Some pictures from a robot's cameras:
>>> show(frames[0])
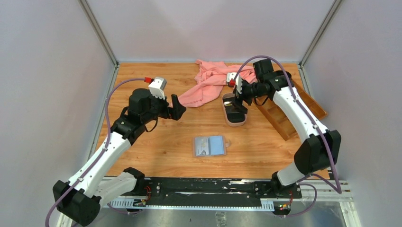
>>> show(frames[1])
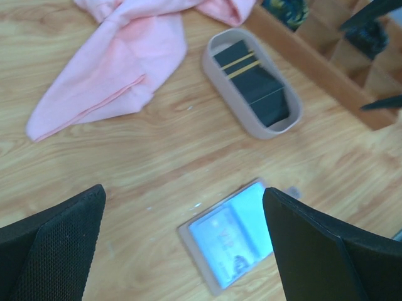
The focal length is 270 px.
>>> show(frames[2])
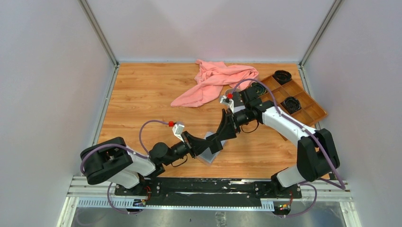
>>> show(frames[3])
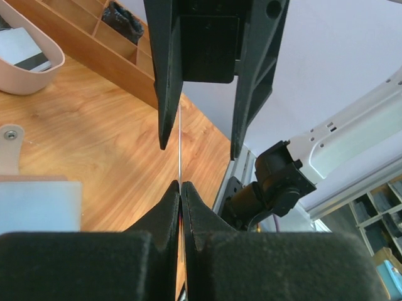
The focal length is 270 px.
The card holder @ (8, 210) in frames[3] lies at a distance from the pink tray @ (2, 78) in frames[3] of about 16 cm.
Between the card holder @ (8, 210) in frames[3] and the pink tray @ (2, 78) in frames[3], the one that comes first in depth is the card holder.
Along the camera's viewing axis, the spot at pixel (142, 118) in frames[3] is 47 cm out.
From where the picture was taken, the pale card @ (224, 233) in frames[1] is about 38 cm away.
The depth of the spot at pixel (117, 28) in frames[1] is 39 cm.
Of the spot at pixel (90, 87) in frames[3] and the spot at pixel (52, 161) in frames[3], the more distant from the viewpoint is the spot at pixel (90, 87) in frames[3].
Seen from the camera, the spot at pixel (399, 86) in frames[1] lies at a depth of 56 cm.
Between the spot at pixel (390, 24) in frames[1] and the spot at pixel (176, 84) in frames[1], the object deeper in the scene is the spot at pixel (390, 24) in frames[1].
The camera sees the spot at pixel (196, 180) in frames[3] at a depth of 47 cm.
